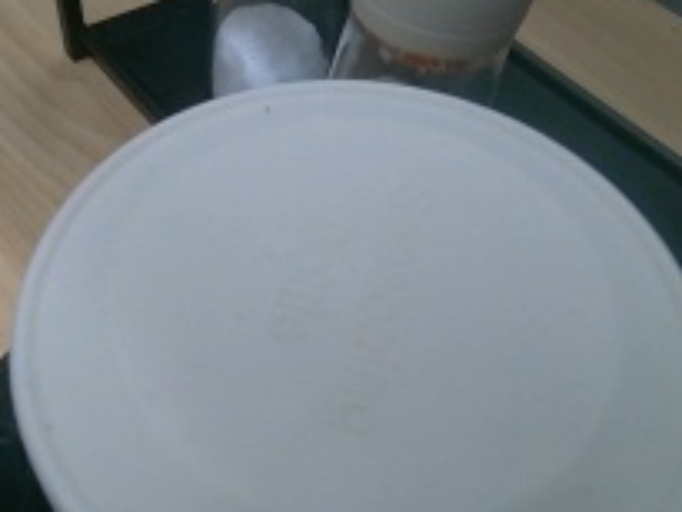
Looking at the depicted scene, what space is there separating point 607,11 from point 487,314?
446mm

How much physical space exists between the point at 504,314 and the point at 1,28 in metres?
0.378

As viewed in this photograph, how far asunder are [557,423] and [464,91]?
0.181 metres

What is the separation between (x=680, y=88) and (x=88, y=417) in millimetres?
432

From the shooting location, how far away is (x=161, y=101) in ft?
1.102

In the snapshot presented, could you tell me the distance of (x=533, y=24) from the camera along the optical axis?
0.448 meters

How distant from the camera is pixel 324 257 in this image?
0.079 metres

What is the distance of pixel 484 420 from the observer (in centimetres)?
6.9

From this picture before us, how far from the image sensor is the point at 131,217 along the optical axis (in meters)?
0.079

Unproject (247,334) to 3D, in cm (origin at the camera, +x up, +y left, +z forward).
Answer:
(-0.8, 0.9, 7.2)

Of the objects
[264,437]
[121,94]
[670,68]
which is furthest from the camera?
[670,68]

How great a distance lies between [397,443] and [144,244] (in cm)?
3.4

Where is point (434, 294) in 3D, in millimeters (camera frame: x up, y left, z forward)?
(-4, -9, 77)

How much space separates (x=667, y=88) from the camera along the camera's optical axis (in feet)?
1.399

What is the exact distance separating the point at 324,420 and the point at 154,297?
22 millimetres

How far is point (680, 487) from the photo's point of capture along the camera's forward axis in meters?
0.067

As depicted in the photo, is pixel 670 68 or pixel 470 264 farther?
pixel 670 68

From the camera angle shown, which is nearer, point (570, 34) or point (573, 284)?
point (573, 284)

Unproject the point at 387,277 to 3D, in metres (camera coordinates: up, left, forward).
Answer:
(-0.002, -0.005, 0.078)

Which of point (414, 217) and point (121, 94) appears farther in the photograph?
point (121, 94)

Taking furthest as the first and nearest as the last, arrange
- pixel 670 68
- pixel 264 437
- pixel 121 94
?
1. pixel 670 68
2. pixel 121 94
3. pixel 264 437

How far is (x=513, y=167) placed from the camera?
3.51 inches

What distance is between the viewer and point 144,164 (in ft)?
0.275
